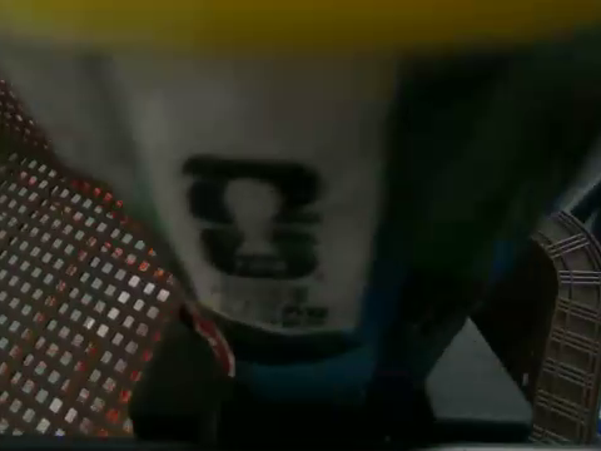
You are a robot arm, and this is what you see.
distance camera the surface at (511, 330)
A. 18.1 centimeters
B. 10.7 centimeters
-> A
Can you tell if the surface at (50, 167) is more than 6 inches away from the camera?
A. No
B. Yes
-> B
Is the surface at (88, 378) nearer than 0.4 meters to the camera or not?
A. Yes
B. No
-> A
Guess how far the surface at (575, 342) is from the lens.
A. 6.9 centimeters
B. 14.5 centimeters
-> B
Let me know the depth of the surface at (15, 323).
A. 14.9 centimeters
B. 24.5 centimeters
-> B
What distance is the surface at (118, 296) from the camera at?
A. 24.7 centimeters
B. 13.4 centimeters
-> A
